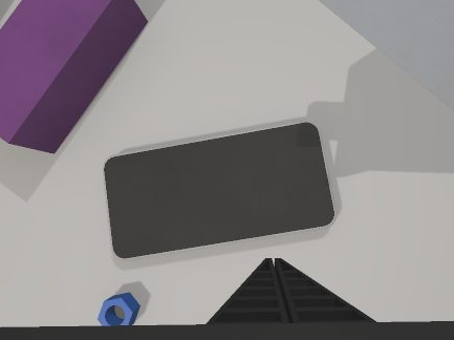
[INFO] the block left-right offset relative to the gripper: 124 mm to the left
[INFO] estimated depth of point [198, 275]: 164 mm
[INFO] the nut horizontal side vs hand: left
[INFO] lateral correction for point [216, 261]: left
[INFO] the block forward distance from tips along the gripper's pointing direction: 60 mm
[INFO] L/R offset from the fingertips to point [198, 275]: 42 mm to the left
[INFO] the block offset above or below gripper aim (wrist camera): 91 mm up
[INFO] jaw tips to the nut forward along the approach axis: 47 mm
